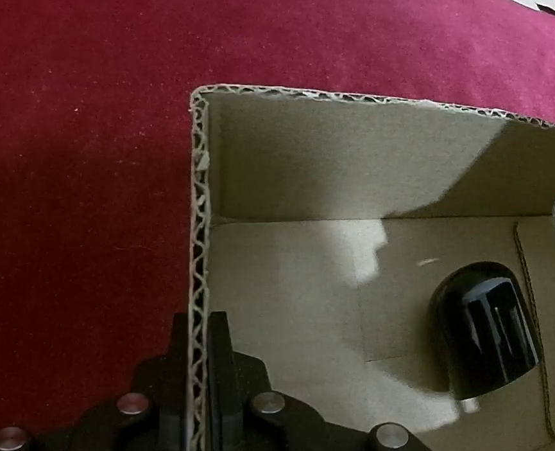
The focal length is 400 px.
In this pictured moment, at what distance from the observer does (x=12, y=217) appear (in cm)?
13.0

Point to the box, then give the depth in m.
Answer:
(201, 229), 0.073 m

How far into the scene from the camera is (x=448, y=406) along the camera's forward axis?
0.423ft

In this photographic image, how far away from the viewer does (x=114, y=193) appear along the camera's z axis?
0.14 m

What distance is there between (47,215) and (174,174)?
0.05m

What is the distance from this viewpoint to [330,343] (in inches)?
5.19

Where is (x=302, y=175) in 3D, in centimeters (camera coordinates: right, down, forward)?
(0.8, -1.6, 12.2)

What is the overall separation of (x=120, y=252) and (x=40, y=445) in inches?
3.26

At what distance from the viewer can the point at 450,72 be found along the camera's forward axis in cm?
21.1

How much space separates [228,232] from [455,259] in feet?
0.31

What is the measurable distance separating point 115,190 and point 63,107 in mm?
56

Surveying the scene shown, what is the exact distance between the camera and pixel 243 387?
82 millimetres

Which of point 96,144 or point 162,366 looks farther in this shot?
point 96,144

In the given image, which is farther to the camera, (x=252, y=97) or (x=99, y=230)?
(x=99, y=230)

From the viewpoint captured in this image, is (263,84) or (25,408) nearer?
(25,408)

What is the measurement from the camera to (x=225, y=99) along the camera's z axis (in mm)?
90

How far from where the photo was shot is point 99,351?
0.379ft

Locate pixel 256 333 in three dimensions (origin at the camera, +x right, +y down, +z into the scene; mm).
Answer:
(-6, 36, 129)
